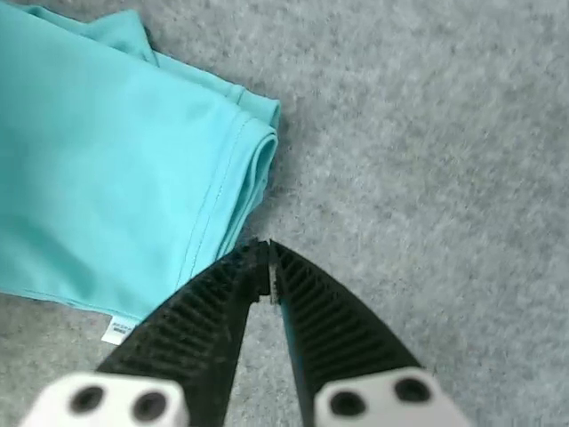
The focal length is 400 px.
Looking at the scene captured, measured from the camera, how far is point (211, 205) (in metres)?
0.211

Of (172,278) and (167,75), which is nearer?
(167,75)

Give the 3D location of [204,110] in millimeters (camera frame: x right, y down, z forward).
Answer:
(-37, -48, 201)

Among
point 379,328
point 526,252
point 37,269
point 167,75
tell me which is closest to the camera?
point 379,328

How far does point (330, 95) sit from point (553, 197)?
0.153 meters

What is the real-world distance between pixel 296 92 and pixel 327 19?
0.042 m

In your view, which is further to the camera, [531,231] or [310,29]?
[531,231]

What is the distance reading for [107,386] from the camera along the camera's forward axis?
2.99 inches

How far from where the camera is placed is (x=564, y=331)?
0.881 ft

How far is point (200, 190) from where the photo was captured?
21.2 cm

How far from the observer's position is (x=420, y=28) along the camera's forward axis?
0.224 meters

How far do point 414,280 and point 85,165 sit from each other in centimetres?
20.5

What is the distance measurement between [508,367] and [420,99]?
0.190 metres

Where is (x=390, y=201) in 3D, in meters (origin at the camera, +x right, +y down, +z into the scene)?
(0.067, -0.004, 0.243)

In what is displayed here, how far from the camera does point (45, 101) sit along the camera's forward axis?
0.695 ft

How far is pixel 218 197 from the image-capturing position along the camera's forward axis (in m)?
0.208

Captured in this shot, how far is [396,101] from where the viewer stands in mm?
231

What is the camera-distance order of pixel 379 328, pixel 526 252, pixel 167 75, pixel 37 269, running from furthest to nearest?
pixel 526 252
pixel 37 269
pixel 167 75
pixel 379 328

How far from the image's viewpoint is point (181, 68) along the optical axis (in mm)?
215

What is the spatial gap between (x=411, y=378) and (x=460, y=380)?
0.232 metres

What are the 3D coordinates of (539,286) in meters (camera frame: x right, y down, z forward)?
(0.167, 0.051, 0.261)

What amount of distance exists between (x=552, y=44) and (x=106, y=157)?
0.851ft
